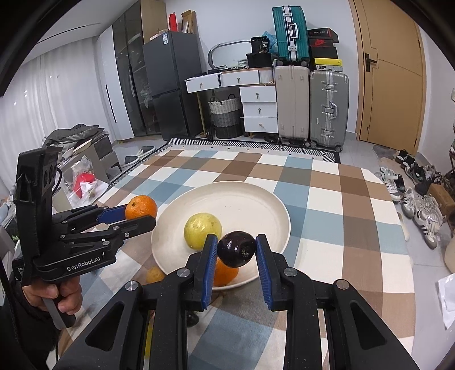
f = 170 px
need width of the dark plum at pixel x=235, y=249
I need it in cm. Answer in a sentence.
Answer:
The physical width of the dark plum at pixel x=235, y=249 comes out to 2.9 cm.
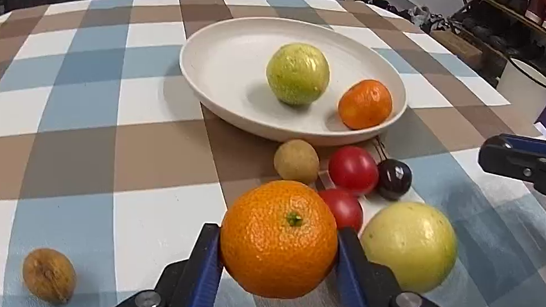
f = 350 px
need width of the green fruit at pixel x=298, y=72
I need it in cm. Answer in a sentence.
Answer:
The physical width of the green fruit at pixel x=298, y=72 comes out to 5.7 cm.
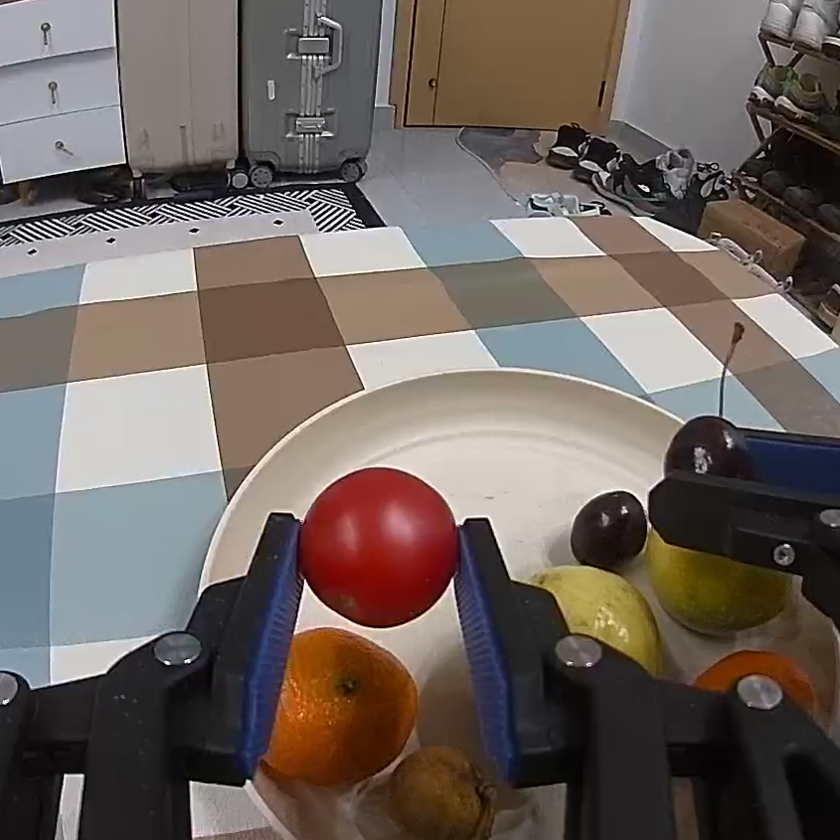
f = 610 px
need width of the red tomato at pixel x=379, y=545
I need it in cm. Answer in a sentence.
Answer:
The physical width of the red tomato at pixel x=379, y=545 comes out to 3.1 cm.
